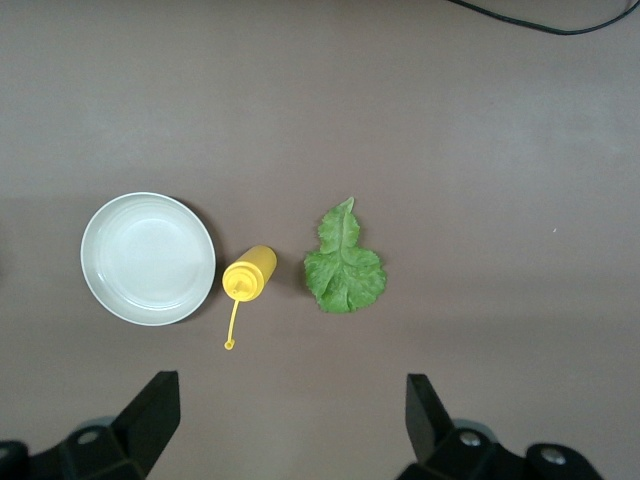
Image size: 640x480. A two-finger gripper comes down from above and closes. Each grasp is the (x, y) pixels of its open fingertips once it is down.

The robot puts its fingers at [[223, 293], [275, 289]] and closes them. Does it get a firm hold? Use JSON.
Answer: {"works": true}

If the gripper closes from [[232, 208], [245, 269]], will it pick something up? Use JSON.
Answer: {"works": false, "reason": "finger_hits_object"}

